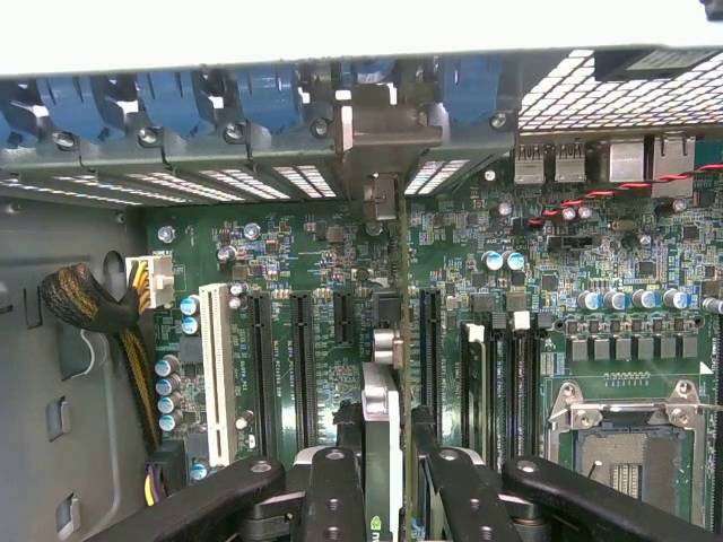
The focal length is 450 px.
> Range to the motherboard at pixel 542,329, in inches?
7.9 inches
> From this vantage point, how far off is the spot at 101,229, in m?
0.190 meters
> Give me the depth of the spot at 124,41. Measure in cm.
6.2 centimeters
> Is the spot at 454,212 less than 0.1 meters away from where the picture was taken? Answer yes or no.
no
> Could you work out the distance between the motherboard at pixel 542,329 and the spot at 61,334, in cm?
19.7 centimeters
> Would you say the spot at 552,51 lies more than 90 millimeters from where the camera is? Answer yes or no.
no
